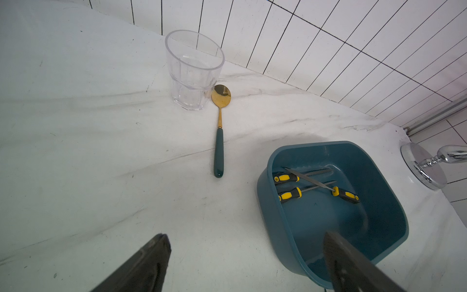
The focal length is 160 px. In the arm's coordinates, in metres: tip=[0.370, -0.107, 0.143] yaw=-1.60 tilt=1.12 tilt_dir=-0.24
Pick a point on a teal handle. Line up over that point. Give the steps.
Teal handle: at (219, 136)
Going straight down, the gripper lands at: (198, 253)
Gap right in the picture ≈ 0.010 m
Gap up in the picture ≈ 0.157 m
Picture right, in the arm's axes = (cos(yaw), sin(yaw)) = (cos(-1.60), sin(-1.60)) = (-0.029, -1.000)
Picture up, in the arm's axes = (-sin(yaw), cos(yaw)) = (1.000, -0.029)
Move = gap right × picture right + gap up × picture up = 0.010 × (-0.029, -1.000) + 0.157 × (1.000, -0.029) = (0.157, -0.015) m
Target = tip + move = (0.370, -0.107) + (0.157, -0.015) = (0.527, -0.122) m
Length of the move = √(0.157² + (-0.015)²) = 0.158 m
Already lined up (within 0.02 m)? 0.158 ≥ 0.02, so no
